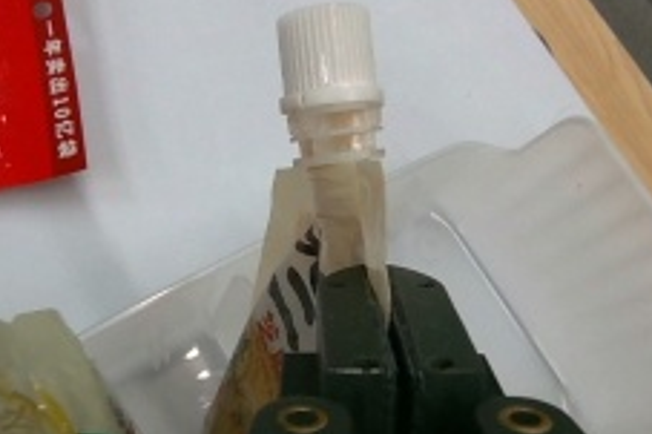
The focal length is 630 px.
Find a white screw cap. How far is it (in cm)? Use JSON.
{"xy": [328, 64], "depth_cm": 9.5}
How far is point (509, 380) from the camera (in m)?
0.289
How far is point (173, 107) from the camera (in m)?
0.283
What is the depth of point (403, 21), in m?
0.342
